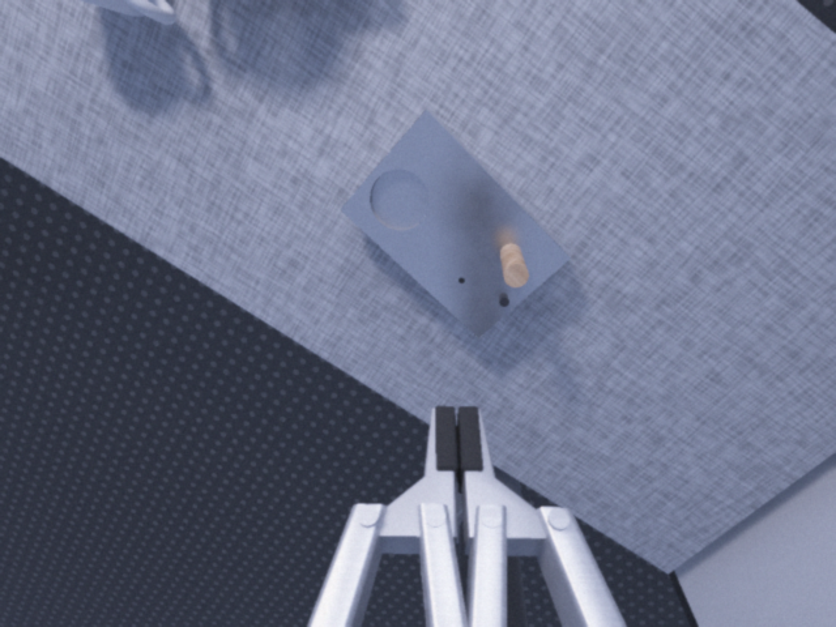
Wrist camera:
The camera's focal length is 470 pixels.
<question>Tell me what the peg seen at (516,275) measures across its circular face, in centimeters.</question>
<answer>~1.9 cm</answer>
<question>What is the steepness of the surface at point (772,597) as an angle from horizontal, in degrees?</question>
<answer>~90 degrees</answer>
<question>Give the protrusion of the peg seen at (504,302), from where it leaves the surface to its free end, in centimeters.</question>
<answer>~1.2 cm</answer>
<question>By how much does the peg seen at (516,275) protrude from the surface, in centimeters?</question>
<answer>~6.3 cm</answer>
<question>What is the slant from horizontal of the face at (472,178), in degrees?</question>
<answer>~0 degrees</answer>
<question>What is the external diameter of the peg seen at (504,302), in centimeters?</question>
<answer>~0.9 cm</answer>
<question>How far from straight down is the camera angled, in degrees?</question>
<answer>~23 degrees</answer>
